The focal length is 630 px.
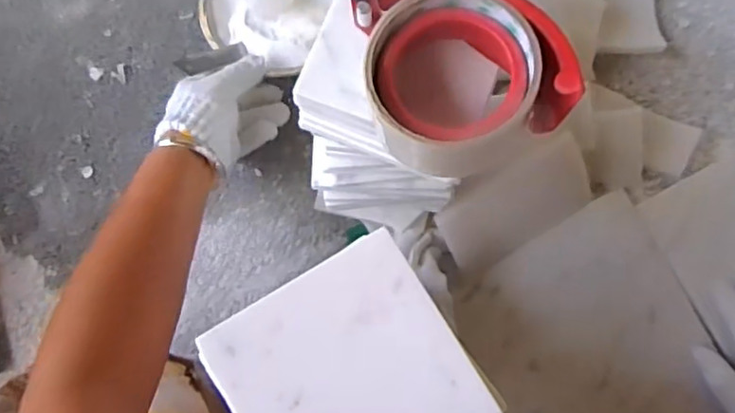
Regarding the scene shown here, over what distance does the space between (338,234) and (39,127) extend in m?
0.318

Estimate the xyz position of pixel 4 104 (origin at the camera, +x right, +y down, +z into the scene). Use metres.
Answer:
(-0.361, -0.102, 0.653)

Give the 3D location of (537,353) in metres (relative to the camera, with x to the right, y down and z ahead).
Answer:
(0.154, 0.132, 0.559)

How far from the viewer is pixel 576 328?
560 mm

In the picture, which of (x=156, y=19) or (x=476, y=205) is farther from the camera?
(x=156, y=19)

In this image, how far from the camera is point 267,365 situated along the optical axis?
28.4 centimetres

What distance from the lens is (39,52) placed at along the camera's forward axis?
2.173ft

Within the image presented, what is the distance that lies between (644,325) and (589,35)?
0.943 ft

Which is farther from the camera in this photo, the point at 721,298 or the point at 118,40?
the point at 118,40

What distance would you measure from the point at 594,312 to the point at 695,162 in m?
0.185

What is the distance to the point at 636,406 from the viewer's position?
54.9 centimetres

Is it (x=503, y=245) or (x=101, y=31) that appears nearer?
(x=503, y=245)

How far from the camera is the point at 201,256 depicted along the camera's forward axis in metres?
0.605

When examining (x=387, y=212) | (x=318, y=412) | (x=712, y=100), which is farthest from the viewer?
(x=712, y=100)

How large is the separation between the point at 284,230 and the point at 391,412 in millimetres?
342

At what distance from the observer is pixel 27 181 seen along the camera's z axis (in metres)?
0.631

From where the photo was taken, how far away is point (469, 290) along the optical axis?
0.571 m

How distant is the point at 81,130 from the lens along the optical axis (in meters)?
0.638

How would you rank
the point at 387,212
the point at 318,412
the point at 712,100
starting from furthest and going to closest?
the point at 712,100
the point at 387,212
the point at 318,412

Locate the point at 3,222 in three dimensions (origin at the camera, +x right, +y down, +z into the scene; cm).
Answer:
(-34.4, 1.5, 61.9)

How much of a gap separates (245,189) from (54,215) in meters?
0.183

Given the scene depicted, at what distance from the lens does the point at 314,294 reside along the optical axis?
11.34 inches

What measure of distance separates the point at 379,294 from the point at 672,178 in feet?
1.433
